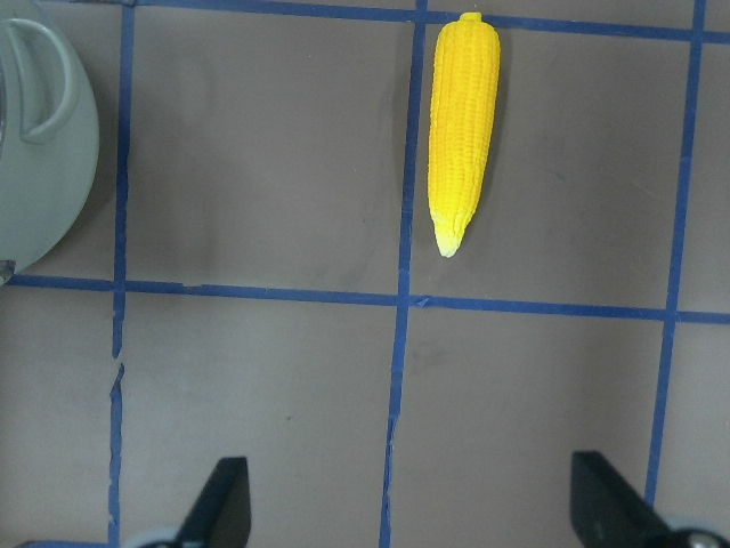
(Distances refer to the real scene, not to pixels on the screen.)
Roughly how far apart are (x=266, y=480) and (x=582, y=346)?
0.304 metres

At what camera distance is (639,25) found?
1.445 ft

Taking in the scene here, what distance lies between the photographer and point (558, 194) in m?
0.453

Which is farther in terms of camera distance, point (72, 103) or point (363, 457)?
point (363, 457)

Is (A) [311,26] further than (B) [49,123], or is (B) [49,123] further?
(A) [311,26]

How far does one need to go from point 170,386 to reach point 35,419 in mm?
124

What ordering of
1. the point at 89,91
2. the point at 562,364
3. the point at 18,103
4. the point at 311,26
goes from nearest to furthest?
the point at 18,103, the point at 89,91, the point at 311,26, the point at 562,364

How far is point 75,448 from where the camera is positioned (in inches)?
18.44

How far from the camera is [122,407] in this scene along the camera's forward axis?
0.465 m

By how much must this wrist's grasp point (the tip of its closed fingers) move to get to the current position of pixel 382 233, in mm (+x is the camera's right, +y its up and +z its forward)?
(2, 94, 294)

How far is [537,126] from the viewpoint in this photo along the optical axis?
0.448m

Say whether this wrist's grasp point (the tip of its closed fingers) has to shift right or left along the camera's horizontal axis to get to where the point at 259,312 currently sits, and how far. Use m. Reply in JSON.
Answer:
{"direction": "left", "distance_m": 0.105}

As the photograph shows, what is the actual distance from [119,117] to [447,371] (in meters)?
0.353

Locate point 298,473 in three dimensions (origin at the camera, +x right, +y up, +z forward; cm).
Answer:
(-6.1, -17.6, 47.4)

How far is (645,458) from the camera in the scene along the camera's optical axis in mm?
477

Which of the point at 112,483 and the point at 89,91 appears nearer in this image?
the point at 89,91

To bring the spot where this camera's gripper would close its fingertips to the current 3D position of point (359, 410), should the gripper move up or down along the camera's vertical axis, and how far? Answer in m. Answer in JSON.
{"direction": "down", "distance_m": 0.061}

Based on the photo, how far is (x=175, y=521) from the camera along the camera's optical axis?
1.562 feet

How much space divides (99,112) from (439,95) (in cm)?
28.1

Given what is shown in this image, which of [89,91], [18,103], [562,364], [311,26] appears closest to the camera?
[18,103]

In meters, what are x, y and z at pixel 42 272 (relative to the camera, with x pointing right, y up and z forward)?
(-0.277, 0.003, 0.453)

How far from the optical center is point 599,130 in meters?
0.448

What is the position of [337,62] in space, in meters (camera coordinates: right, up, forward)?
(-0.024, 0.178, 0.440)

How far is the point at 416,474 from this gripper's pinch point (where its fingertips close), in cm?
33.9

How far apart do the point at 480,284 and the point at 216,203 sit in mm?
237

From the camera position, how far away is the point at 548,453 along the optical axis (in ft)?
1.559

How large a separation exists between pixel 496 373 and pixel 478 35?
10.94 inches
